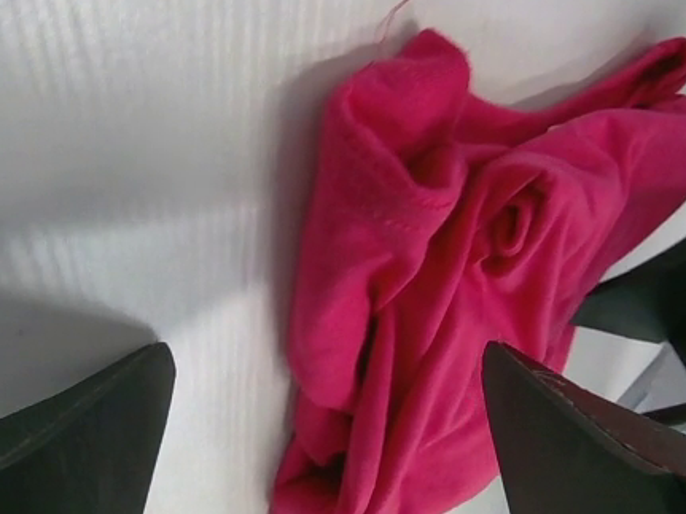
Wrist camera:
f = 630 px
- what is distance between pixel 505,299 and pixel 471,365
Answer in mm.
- 24 mm.
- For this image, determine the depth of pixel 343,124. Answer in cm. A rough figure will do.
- 14 cm.
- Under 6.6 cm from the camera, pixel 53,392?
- No.
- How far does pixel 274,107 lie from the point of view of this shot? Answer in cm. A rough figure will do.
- 14 cm.
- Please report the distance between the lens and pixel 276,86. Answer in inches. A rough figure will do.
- 5 in.
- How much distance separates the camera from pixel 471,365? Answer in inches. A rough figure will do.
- 8 in.
